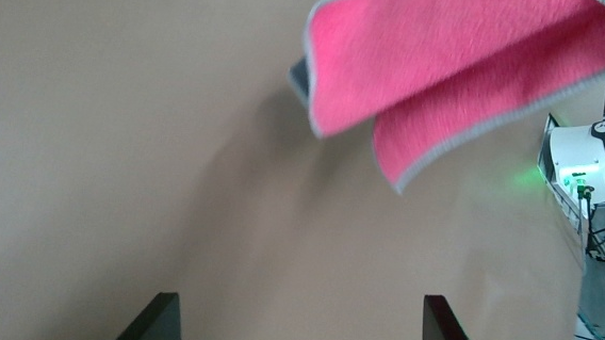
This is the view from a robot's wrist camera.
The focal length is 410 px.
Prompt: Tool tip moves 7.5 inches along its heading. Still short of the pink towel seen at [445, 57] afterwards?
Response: No.

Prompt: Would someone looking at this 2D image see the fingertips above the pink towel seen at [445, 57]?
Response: No.

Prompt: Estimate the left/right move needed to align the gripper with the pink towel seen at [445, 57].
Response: 84 millimeters to the right.

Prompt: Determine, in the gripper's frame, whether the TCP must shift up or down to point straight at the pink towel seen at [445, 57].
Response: Up.

